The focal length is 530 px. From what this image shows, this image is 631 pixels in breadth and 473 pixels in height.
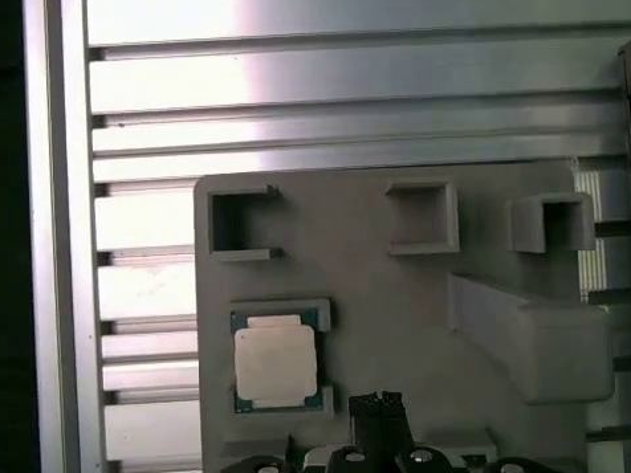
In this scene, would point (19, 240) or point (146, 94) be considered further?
point (19, 240)

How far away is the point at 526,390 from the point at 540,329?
0.019 meters

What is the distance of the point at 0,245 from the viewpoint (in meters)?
1.172

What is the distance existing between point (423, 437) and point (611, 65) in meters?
0.243

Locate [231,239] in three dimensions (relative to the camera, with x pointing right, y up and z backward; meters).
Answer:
(-0.046, -0.001, -0.291)

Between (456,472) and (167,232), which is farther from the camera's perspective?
(167,232)

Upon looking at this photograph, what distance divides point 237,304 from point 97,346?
0.295 feet

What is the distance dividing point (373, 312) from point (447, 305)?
0.138 ft

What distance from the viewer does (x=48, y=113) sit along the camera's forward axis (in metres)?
0.310

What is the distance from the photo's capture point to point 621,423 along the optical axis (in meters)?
0.299

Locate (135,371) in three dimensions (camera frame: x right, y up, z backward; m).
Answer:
(-0.103, -0.077, -0.311)

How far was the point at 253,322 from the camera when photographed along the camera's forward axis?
0.940ft

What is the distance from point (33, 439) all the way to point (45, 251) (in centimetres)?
106.4

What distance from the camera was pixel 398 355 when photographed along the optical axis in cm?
29.8

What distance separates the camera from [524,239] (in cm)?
27.3

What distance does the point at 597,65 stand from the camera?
0.297 metres

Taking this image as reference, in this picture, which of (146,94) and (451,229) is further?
(146,94)

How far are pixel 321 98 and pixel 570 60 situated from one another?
0.490 ft

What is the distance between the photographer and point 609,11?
0.296 m

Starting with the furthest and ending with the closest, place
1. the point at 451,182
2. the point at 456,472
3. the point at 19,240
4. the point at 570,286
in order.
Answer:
the point at 19,240 → the point at 570,286 → the point at 451,182 → the point at 456,472

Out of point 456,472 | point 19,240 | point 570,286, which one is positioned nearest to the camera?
point 456,472

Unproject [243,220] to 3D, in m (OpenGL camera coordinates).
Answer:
(-0.041, 0.009, -0.301)

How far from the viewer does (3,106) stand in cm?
115.9
